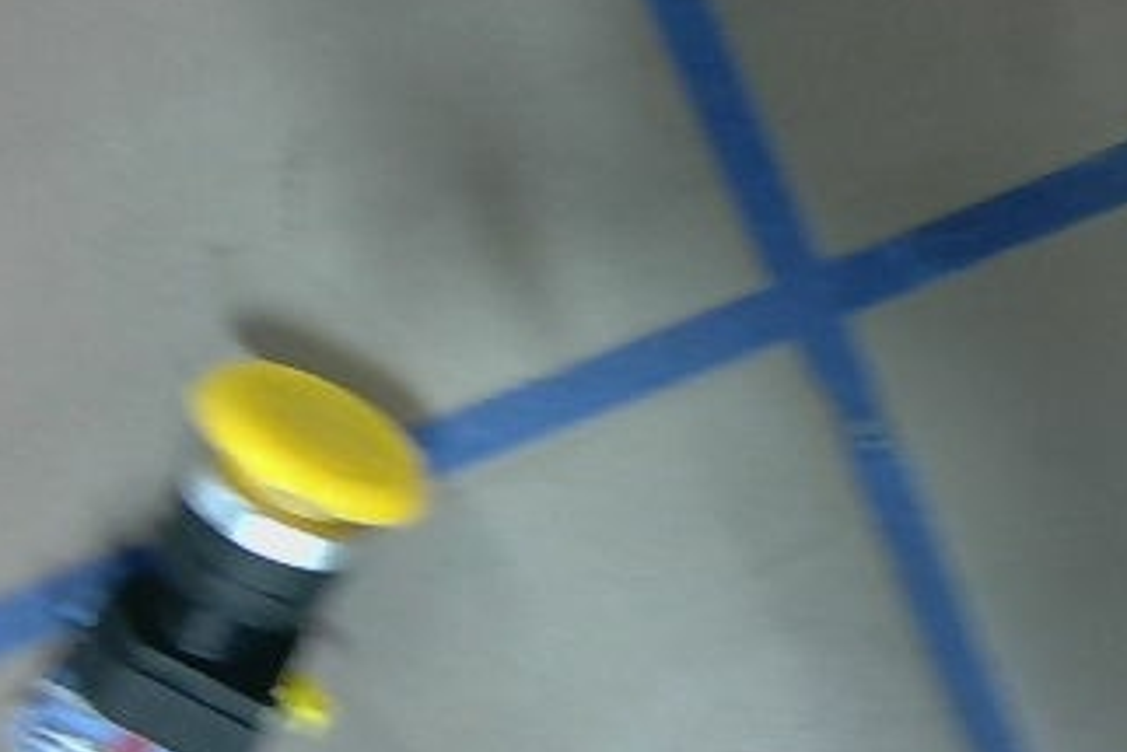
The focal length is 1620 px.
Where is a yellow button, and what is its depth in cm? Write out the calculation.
Position in the image: (302, 442)
Edge pixels: (194, 402), (425, 501)
Apparent size = sqrt((425 - 194)**2 + (501 - 402)**2) = 251 px
True size ~ 4.0 cm
Depth = focal length * true size / apparent size = 1620 * 4.0 / 251 = 25.8 cm
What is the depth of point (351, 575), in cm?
28.0
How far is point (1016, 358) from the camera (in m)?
0.282
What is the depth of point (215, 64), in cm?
26.4
